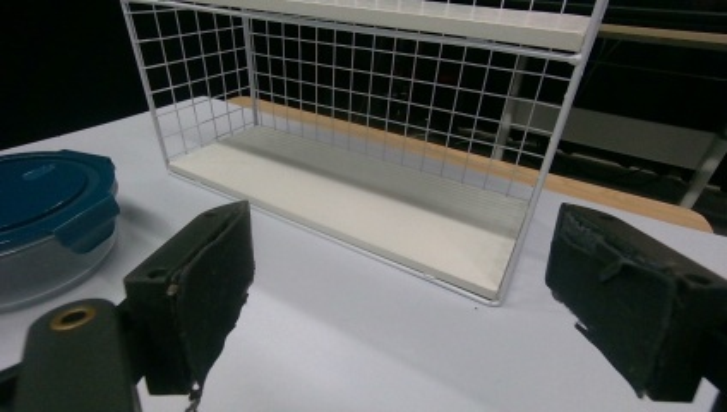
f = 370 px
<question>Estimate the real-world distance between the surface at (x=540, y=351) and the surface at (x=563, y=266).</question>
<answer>Around 21.9cm.</answer>
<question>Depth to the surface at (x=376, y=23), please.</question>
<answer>23.5cm or so.</answer>
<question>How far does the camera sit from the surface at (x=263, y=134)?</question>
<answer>Estimated at 52.7cm.</answer>
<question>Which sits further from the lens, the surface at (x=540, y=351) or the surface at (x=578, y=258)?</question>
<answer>The surface at (x=540, y=351) sits farther back.</answer>
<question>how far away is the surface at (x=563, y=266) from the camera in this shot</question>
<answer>Approximately 8.2cm.</answer>
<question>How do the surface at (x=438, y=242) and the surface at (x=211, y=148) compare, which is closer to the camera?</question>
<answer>The surface at (x=438, y=242) is closest.</answer>
